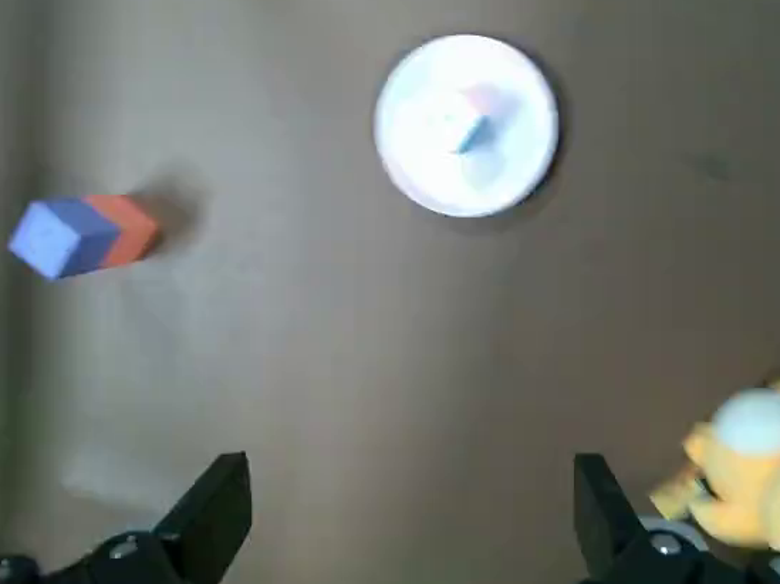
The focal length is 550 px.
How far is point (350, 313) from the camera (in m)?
0.648
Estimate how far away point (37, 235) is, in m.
0.552
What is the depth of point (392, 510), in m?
0.684
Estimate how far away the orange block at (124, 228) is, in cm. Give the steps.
Real span ≈ 8.2 cm
Opposite edges: (117, 195), (132, 262)
Span in the image = √((132 - 117)² + (262 - 195)²) = 69 px
Depth = focal length × real span / span in the image = 550 × 8.2 / 69 = 65.4 cm
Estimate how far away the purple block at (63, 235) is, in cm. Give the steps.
Real span ≈ 8.3 cm
Opposite edges: (40, 271), (85, 204)
Span in the image = √((85 - 40)² + (271 - 204)²) = 81 px
Depth = focal length × real span / span in the image = 550 × 8.3 / 81 = 56.4 cm
